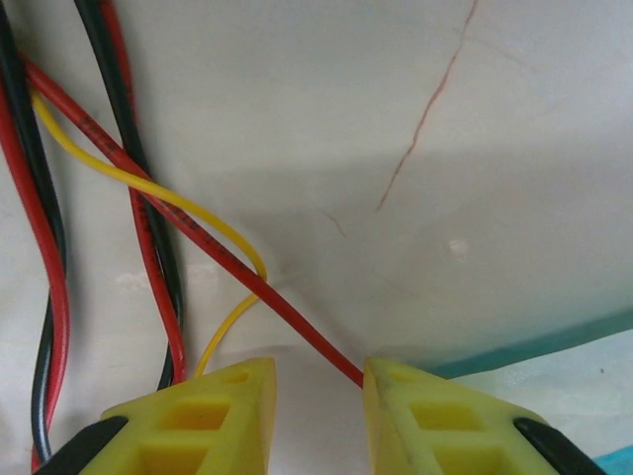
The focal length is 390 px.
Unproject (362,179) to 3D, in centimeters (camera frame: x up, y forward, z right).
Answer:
(1.2, 8.1, 1.0)

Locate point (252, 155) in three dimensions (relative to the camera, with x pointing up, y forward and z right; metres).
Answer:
(0.017, 0.079, -0.013)

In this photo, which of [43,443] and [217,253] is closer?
[217,253]

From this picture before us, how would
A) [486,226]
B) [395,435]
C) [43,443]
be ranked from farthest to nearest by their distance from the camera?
[43,443], [486,226], [395,435]

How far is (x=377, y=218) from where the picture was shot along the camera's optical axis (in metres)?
0.084

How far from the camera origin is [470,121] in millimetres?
75

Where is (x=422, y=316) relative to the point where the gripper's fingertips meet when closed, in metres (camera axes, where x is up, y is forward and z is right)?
(0.015, 0.001, 0.025)

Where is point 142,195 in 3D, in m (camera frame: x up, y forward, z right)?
(0.009, 0.081, -0.036)

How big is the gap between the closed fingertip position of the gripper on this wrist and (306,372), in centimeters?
1.1

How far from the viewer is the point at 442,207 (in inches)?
3.25

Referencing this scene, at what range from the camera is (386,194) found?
82 mm

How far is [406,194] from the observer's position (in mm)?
82

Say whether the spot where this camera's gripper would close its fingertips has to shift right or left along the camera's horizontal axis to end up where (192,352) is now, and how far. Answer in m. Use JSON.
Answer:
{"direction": "left", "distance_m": 0.034}

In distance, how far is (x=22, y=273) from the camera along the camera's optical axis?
0.094 metres

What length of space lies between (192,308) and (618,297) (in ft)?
0.333

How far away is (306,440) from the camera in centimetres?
11.6

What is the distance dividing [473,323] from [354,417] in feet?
0.144

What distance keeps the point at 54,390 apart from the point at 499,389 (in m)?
0.114

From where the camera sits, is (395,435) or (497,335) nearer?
(395,435)

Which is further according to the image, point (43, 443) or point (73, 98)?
point (43, 443)

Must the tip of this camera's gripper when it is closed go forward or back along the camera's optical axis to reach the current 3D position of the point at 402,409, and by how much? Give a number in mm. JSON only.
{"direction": "back", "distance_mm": 27}

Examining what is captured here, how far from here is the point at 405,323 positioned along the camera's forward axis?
9.6cm

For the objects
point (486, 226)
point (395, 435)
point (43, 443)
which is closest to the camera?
point (395, 435)

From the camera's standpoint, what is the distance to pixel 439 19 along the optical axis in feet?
0.222

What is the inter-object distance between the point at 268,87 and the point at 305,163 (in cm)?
1.6

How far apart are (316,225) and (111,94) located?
0.155ft

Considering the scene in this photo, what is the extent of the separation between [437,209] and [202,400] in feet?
0.198
